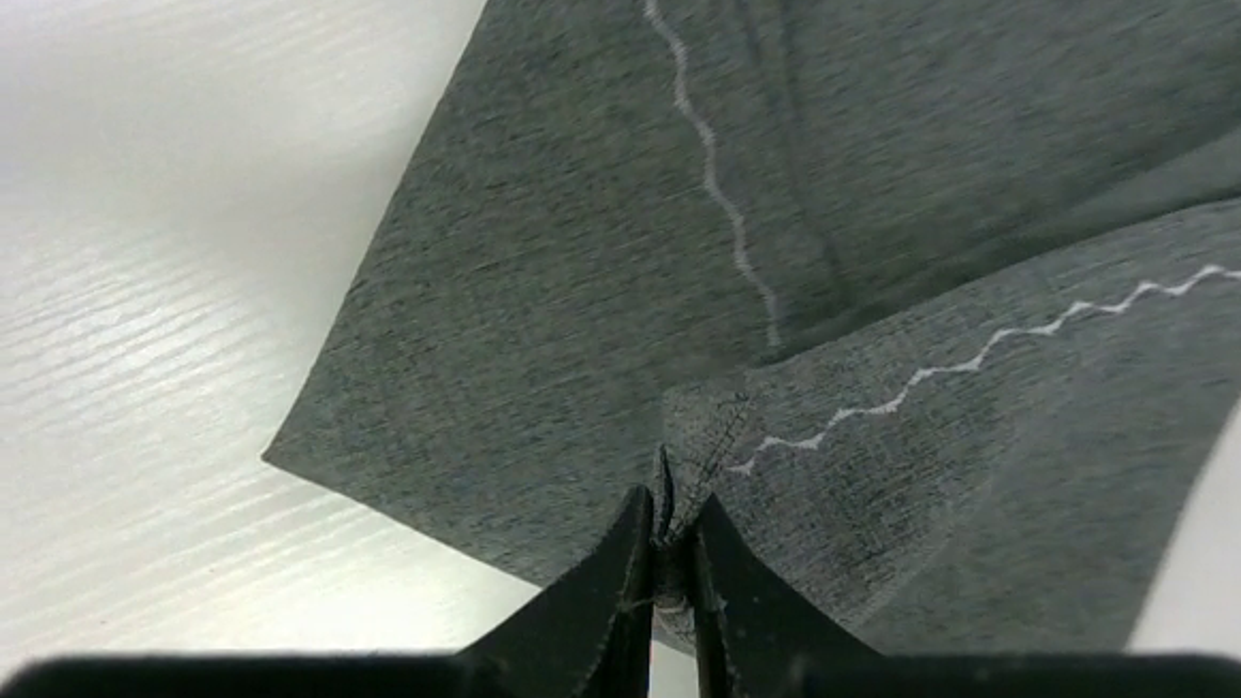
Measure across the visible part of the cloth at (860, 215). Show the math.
Physical size ≈ 24.2 cm
Edge pixels: (477, 28), (1233, 398)
Size in the image = √((1233 - 477)² + (398 - 28)²) = 842 px
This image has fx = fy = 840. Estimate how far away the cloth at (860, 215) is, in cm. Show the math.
Depth = focal length · physical size / size in the image = 840 · 24.2 / 842 = 24.1 cm
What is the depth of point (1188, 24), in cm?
24.9
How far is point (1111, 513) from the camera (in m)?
0.240
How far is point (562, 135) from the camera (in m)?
0.220
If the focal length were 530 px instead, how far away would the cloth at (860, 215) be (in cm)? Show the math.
Depth = focal length · physical size / size in the image = 530 · 24.2 / 842 = 15.2 cm
